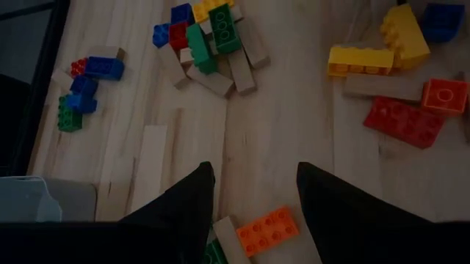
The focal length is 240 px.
how far is the studded orange brick at (268,231) off the gripper centerline, left or right?
a) left 25 mm
b) right 25 mm
b

Robot, how far forward along the gripper's axis is the studded orange brick at (268,231) from your fingertips?
a) 114 mm
b) 26 mm
c) 54 mm
a

In the eye-in-hand camera, how far vertically is the studded orange brick at (268,231) from the gripper's approach line?
a) down 136 mm
b) up 136 mm
a

